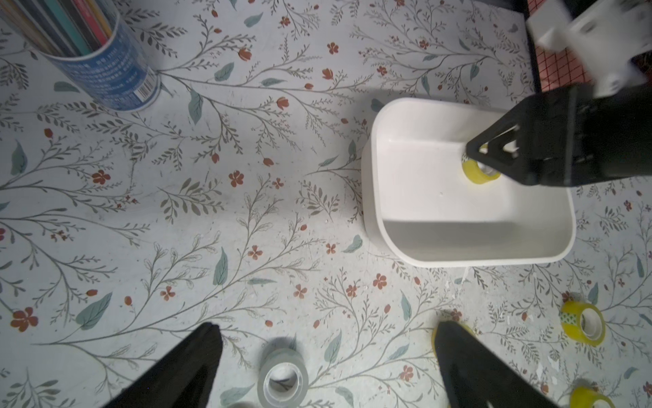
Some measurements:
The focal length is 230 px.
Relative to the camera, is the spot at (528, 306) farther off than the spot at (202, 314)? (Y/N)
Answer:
Y
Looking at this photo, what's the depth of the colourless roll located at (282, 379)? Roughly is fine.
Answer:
230 mm.
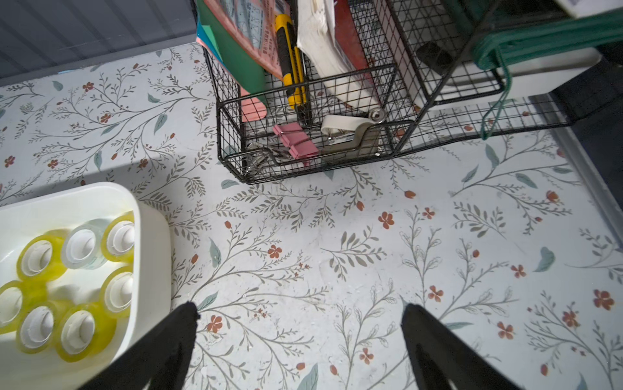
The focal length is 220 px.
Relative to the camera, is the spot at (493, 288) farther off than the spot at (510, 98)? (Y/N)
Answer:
N
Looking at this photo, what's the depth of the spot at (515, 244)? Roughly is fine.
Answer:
227 mm.
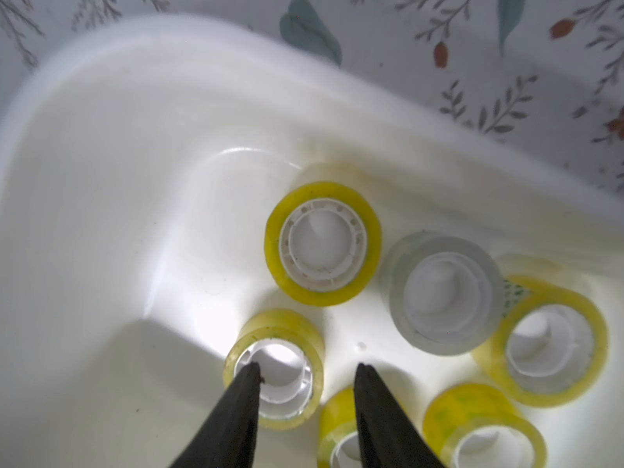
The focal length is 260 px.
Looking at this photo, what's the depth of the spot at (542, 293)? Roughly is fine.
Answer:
105 mm.
